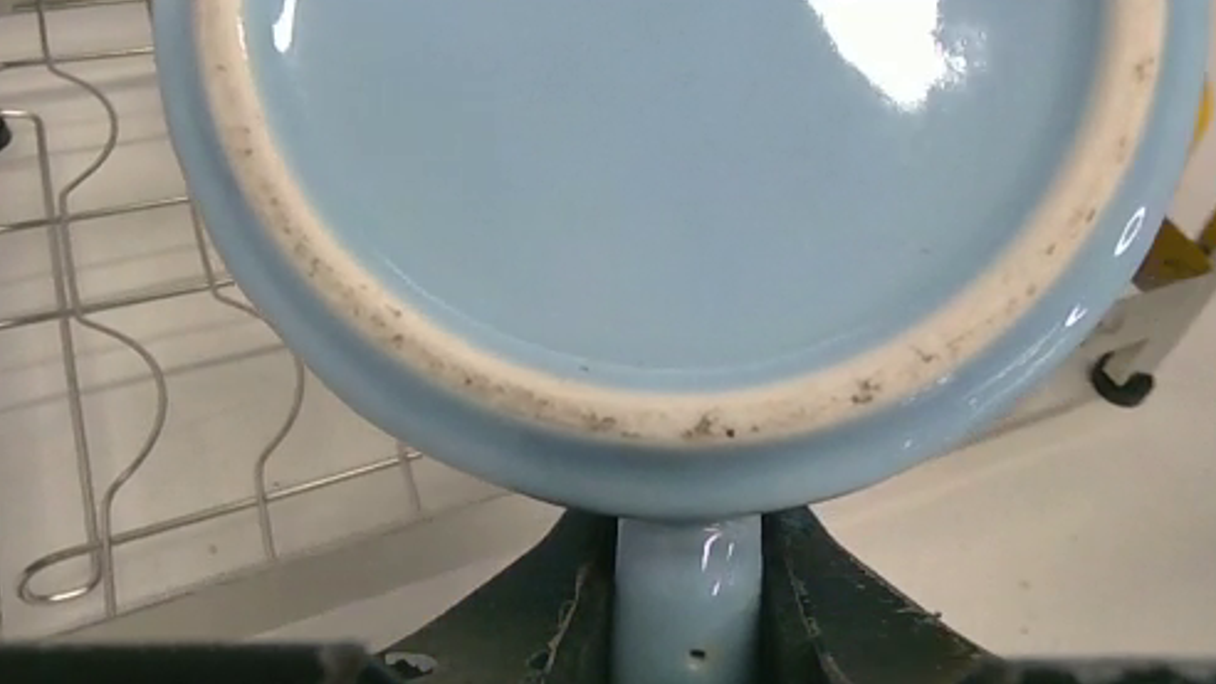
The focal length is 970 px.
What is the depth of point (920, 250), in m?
0.080
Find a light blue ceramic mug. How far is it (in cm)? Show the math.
Position in the image: (680, 137)
Edge pixels: (245, 291), (1120, 291)
Size in pixels = 1120 - 245 = 875 px
Real size ≈ 7.4 cm
Distance from the camera = focal length * real size / size in pixels = 970 * 7.4 / 875 = 8.2 cm
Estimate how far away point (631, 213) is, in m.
0.082
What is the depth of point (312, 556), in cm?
22.2
